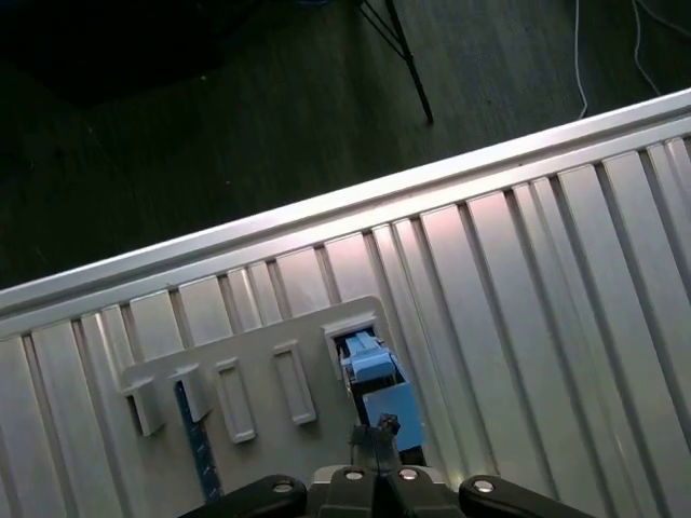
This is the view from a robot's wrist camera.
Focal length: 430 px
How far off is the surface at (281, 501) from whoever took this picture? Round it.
0.10 m

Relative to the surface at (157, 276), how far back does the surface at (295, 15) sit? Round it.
0.86 m

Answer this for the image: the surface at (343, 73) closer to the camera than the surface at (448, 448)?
no

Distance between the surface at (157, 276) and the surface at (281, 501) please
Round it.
0.27 m

